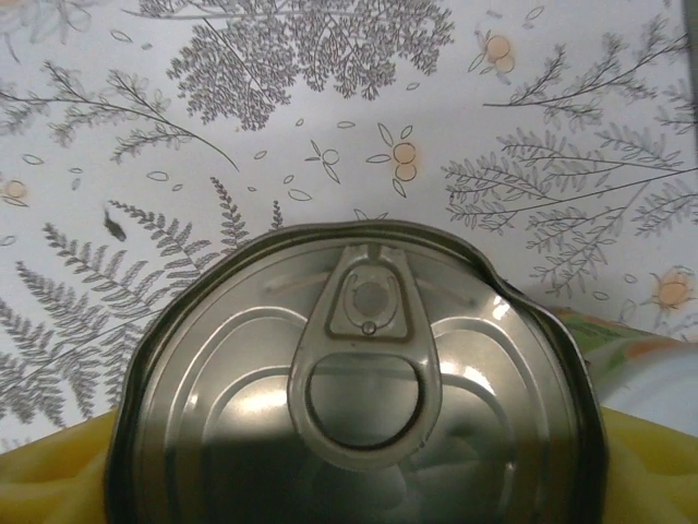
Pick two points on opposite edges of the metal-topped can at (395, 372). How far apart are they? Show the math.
Actual span: about 7.9 cm
Endpoints: (129, 372), (585, 372)
Span in the image = 585 - 129 = 456 px
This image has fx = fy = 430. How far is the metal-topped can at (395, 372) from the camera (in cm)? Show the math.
Distance from the camera = focal length * actual span / span in the image = 430 * 7.9 / 456 = 7.4 cm
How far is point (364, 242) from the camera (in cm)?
7.6
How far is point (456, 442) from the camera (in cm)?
7.5
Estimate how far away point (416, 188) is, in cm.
18.3
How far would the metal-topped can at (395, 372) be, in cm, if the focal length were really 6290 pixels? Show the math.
Distance from the camera = focal length * actual span / span in the image = 6290 * 7.9 / 456 = 109.0 cm
